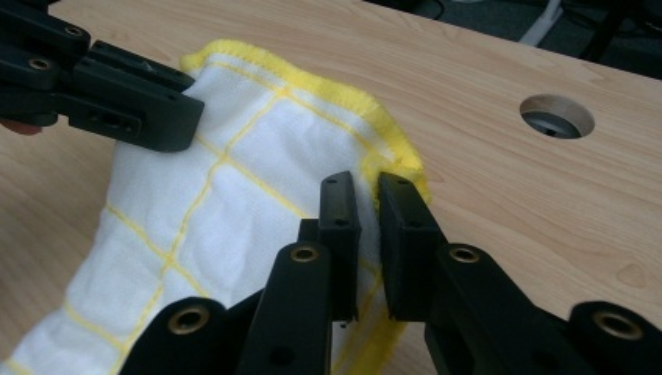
does the camera sit more than 200 millimetres from the spot at pixel <263, 271>
Write 1 for yes and 0 for no.
Answer:
0
What distance is the spot at pixel <272, 136> from the camera at? (Unit: millimetres) A rough figure will do.
Answer:
110 millimetres
How far would I have to move to get from the spot at pixel <320, 160> to the spot at pixel <420, 244> in a straight line? (Unit: millimetres) A rough figure will do.
Answer:
41 millimetres
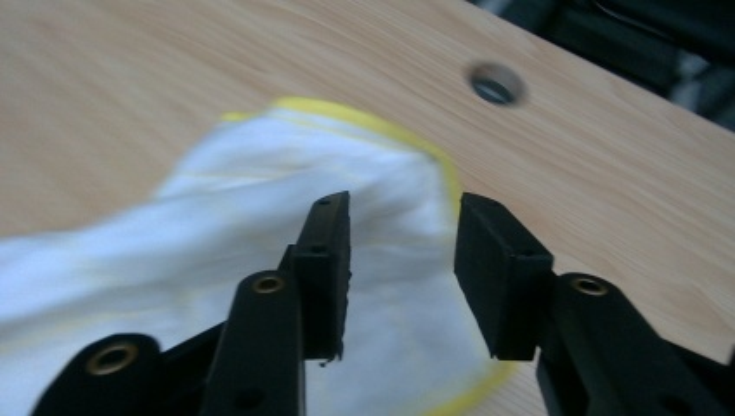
does the camera sit more than 500 millimetres from the spot at pixel <316, 153>
Write 1 for yes and 0 for no.
Answer:
0
What distance is the spot at pixel <195, 377> from the camera at? (Unit: millimetres) A rough figure will do.
Answer:
62 millimetres
How far would I have to move to get from the spot at pixel <316, 153> to the spot at pixel <195, 377> in a straight line? (Unit: millimetres) A rough figure will do.
Answer:
179 millimetres
